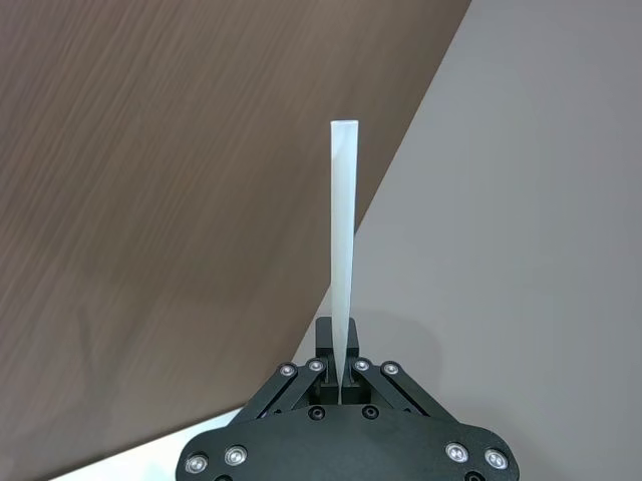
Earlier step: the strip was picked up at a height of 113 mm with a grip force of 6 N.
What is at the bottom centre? A black gripper
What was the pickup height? The pickup height was 113 mm.
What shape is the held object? It is long, thin and straight, narrowing toward the bottom.
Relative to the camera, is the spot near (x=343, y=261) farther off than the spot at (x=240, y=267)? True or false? false
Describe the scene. A black gripper with silver screws holds a slim white strip upright. Behind it, a brown wood-grain surface fills the left side and a plain grey surface fills the right, meeting along a diagonal edge. A bright patch shows at the lower left.
